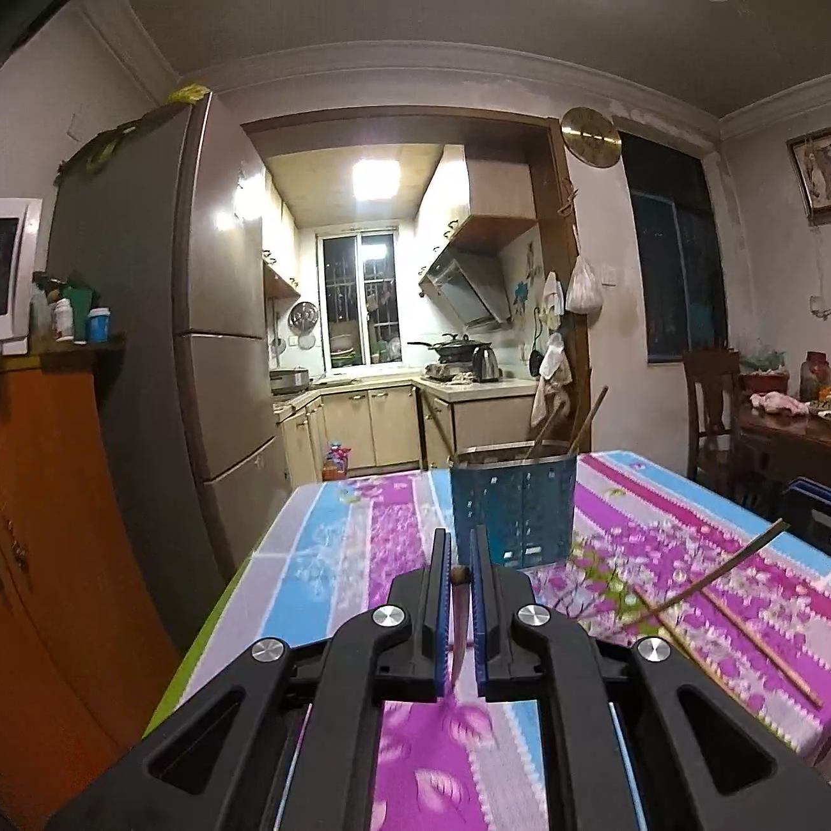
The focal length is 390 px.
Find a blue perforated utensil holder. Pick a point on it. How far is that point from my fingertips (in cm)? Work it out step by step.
Where the fingertips would meet: at (457, 538), depth ≈ 13.1 cm
Blue perforated utensil holder: at (521, 500), depth ≈ 43.2 cm
Forward = object depth − fingertip depth = 43.2 − 13.1 = 30.1 cm
Right of the fingertips ≈ 7.1 cm
Down from the fingertips ≈ 3.8 cm
Total distance = √(forward² + right² + down²) = √(30.1² + 7.1² + 3.8²) = 31.2 cm
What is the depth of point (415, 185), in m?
2.617
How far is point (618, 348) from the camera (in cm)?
169.7
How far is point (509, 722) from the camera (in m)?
0.240
